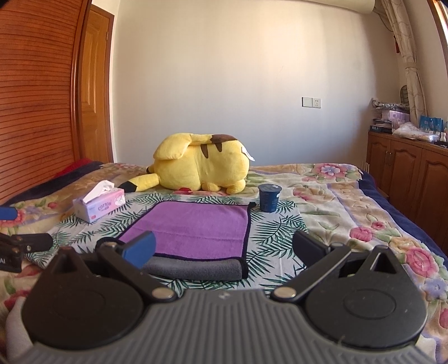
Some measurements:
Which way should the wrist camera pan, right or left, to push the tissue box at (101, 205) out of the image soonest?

Right.

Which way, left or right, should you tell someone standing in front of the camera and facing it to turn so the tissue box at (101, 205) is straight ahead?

Right.

